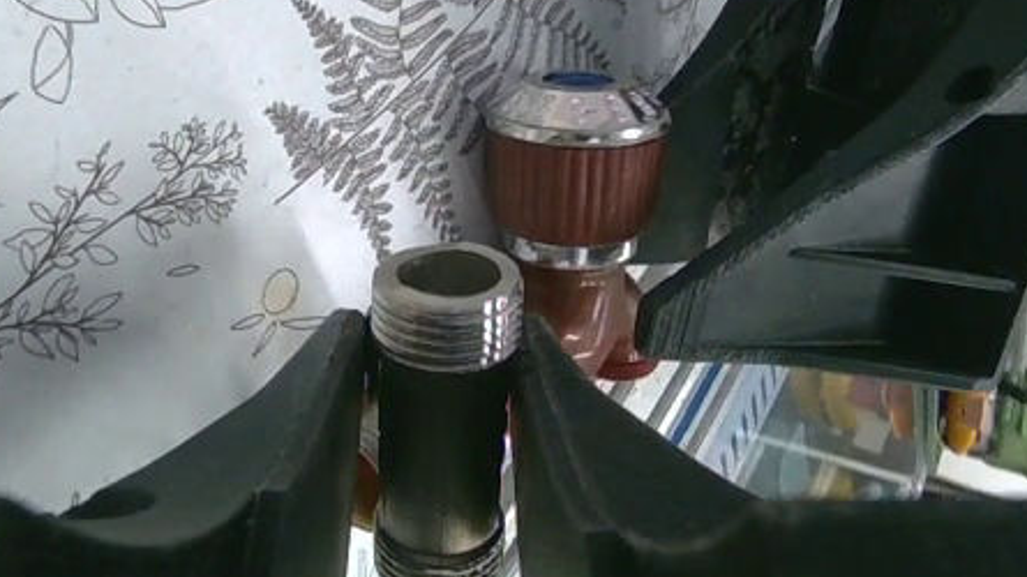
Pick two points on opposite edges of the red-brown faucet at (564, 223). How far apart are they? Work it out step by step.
True size ≈ 3.1 cm
Endpoints: (498, 219), (643, 228)
Size in the image = √((643 - 498)² + (228 - 219)²) = 145 px
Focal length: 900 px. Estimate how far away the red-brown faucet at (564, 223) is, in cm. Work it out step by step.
Depth = focal length · true size / size in the image = 900 · 3.1 / 145 = 19.2 cm
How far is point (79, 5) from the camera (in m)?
0.12
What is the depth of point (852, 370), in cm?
18.9
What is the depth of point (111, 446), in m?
0.14
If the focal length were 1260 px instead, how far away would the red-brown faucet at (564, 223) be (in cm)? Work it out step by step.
Depth = focal length · true size / size in the image = 1260 · 3.1 / 145 = 26.9 cm
